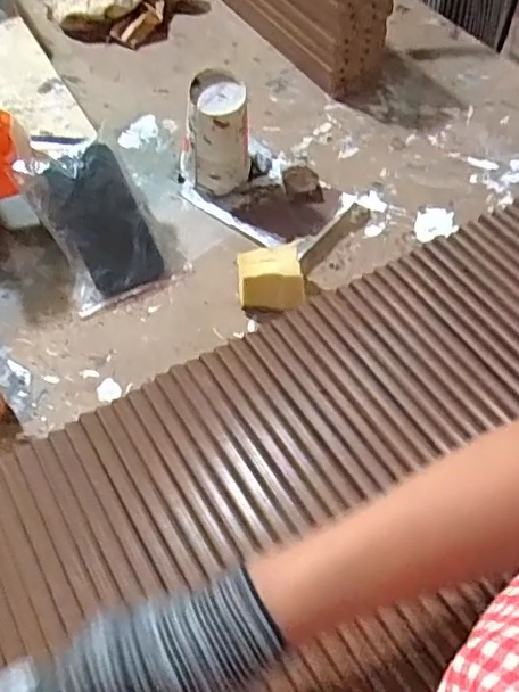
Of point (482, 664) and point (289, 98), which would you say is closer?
point (482, 664)

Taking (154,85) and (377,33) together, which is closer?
(377,33)

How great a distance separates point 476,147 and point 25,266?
584mm

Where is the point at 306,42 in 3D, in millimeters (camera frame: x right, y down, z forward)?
(63, -407, 853)

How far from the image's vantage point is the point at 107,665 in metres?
0.30

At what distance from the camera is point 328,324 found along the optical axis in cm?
54.2

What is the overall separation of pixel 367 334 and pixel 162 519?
22.6cm

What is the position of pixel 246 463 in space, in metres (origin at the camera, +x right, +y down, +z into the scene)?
(-0.010, 0.089, 0.475)

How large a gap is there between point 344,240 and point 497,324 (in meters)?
0.25

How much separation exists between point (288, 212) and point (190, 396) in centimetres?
33.7

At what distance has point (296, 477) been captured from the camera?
467 mm

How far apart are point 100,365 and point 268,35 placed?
0.60m

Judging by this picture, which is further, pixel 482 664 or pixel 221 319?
pixel 221 319

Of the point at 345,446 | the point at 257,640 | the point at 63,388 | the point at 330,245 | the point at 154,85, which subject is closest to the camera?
the point at 257,640

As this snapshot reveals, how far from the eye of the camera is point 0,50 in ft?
2.86

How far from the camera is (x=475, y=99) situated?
0.86 meters

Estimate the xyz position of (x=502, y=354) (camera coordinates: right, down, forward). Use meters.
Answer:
(0.200, 0.007, 0.520)

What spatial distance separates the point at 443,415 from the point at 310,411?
102 mm

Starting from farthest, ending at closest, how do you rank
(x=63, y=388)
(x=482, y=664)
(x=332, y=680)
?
(x=63, y=388) → (x=332, y=680) → (x=482, y=664)

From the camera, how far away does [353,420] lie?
1.604 ft

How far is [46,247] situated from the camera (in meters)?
0.77

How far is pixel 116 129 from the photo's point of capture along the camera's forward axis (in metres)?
0.87

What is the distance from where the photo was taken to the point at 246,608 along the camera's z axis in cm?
31.6
